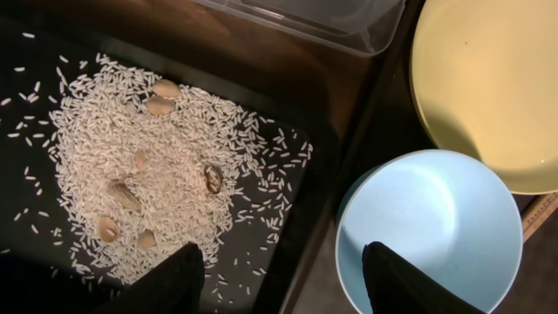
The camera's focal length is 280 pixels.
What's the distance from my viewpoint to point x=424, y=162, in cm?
It's 19.6 cm away.
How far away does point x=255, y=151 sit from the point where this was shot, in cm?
Looks like 20.7 cm.
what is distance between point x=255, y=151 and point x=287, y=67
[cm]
I get 6.6 cm.
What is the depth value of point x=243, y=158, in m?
It's roughly 0.207 m from the lens.
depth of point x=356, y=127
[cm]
Somewhere near 21.2 cm.
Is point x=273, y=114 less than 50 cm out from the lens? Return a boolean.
true
